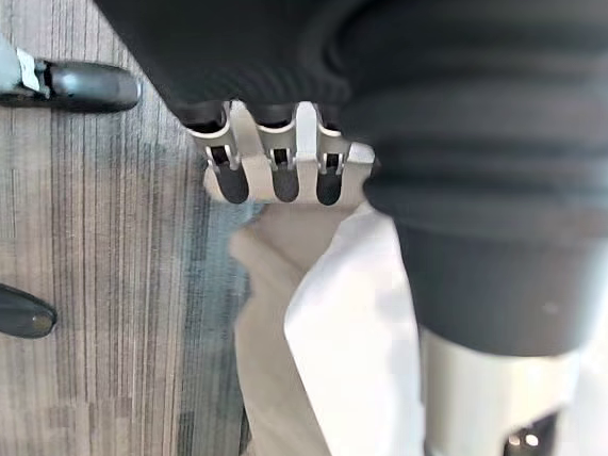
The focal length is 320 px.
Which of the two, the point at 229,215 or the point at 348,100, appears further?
the point at 229,215

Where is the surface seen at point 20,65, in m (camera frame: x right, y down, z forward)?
(-0.328, -0.188, 0.386)

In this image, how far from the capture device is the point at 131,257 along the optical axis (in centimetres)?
54.9

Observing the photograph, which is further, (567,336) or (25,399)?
(25,399)

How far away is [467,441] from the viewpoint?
71mm

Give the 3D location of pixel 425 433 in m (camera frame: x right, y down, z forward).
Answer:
(0.031, 0.052, 0.080)

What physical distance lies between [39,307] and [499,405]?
0.636 metres

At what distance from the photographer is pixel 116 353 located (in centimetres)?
57.5

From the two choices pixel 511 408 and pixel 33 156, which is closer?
pixel 511 408

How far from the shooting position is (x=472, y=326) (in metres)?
0.062

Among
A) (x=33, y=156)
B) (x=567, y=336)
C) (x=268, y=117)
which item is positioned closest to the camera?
(x=567, y=336)

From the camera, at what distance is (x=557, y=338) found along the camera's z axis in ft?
0.193

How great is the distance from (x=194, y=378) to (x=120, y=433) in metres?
0.159

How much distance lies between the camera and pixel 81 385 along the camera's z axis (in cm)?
57.1

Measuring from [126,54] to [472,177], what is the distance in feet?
1.897

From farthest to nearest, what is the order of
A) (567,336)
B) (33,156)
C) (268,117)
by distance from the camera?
(33,156) → (268,117) → (567,336)

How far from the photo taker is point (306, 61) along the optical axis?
69mm

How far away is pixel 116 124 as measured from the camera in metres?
0.502

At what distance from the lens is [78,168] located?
502mm

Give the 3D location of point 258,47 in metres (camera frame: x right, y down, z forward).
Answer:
(-0.010, -0.038, 0.069)

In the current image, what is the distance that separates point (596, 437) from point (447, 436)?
100 mm

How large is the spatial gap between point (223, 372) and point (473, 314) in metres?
0.666

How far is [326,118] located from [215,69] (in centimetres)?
4.2
